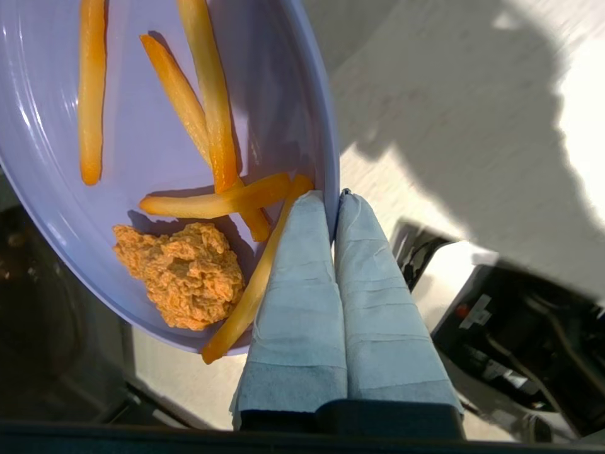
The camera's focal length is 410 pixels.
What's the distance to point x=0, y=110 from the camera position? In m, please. 0.193 m
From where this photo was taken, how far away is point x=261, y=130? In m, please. 0.156 m
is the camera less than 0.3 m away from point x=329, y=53 yes
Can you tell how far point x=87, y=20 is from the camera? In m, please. 0.170 m
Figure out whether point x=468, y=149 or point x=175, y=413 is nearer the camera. point x=468, y=149
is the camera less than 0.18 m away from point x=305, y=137 yes
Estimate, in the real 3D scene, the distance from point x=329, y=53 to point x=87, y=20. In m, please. 0.129 m
